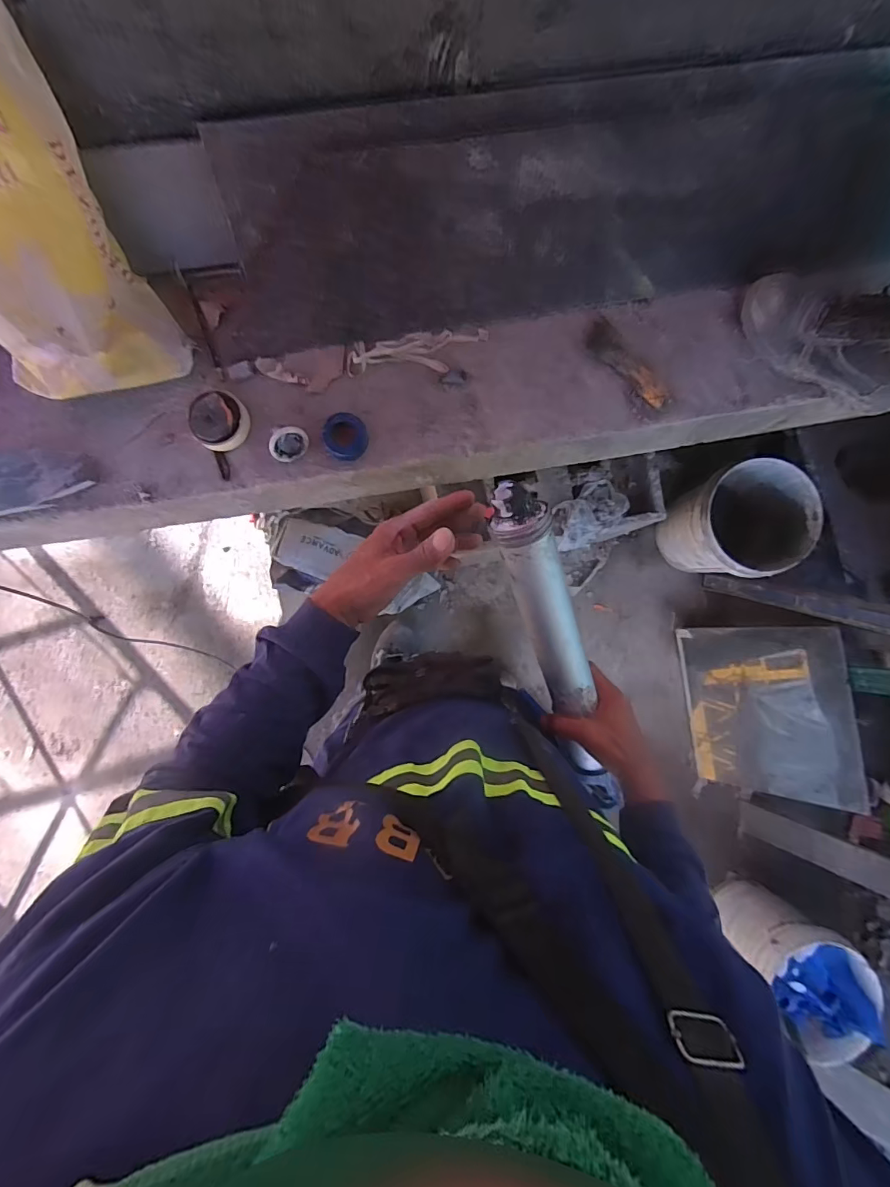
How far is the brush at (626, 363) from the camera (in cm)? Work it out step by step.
Edges: (589, 325), (662, 409)
Actual size across the view ≈ 16.9 cm
Apparent size = √((662 − 589)² + (409 − 325)²) = 111 px
Focal length ≈ 470 px
Depth = focal length × actual size ÷ apparent size = 470 × 16.9 ÷ 111 = 71.6 cm
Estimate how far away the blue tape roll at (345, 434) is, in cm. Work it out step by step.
Edges: (345, 412), (346, 463)
Actual size across the view ≈ 7.4 cm
Apparent size = √((346 − 345)² + (463 − 412)²) = 51 px
Depth = focal length × actual size ÷ apparent size = 470 × 7.4 ÷ 51 = 68.2 cm
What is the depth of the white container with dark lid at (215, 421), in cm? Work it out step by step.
Edges: (217, 389), (217, 453)
Actual size across the view ≈ 9.0 cm
Apparent size = 453 − 389 = 64 px
Depth = focal length × actual size ÷ apparent size = 470 × 9.0 ÷ 64 = 66.1 cm
